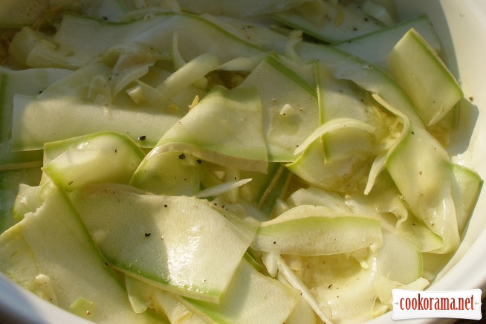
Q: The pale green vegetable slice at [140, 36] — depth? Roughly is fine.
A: It's roughly 15 inches from the lens.
